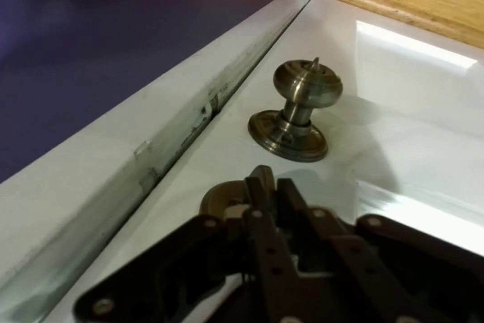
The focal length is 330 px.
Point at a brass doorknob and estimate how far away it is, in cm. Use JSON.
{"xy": [307, 84], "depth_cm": 23.5}
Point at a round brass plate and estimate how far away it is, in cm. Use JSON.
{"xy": [303, 149], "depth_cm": 25.6}
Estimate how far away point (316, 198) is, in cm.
22.3
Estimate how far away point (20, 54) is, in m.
0.28
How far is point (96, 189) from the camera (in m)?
0.16
